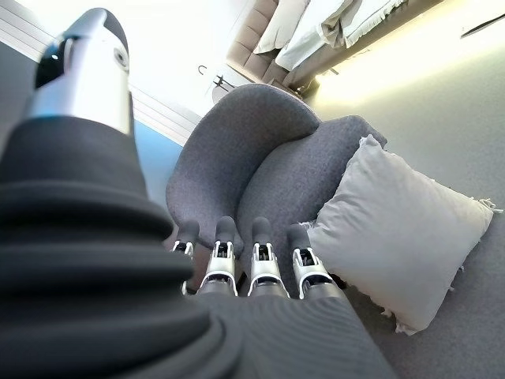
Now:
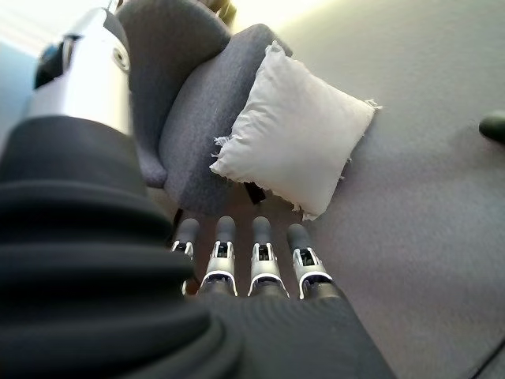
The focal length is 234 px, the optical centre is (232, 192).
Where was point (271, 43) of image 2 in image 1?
[365, 136]
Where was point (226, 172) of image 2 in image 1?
hidden
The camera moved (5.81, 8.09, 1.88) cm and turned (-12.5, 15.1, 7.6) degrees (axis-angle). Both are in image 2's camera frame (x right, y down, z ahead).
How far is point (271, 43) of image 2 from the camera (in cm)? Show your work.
Same point in image 1: (365, 136)
Lens distortion: small
Without the rotation = (365, 136) rotated by (12.5, -15.1, -7.6) degrees = (289, 74)
Parallax in y = 74 - 43 = 31 px
Pixels from centre = 74 - 192 = -118 px
Depth = (focal length * move down - pixels from centre * move ahead) / parallax = (234 * 8.09 - (-118) * 1.88) / 31 = (1893.06 - (-221.84)) / 31 = 2114.9 / 31 = 68.2 cm
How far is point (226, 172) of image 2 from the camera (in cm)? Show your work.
Same point in image 1: hidden, so can't triangulate
Estimated depth ≈ 69.8 cm
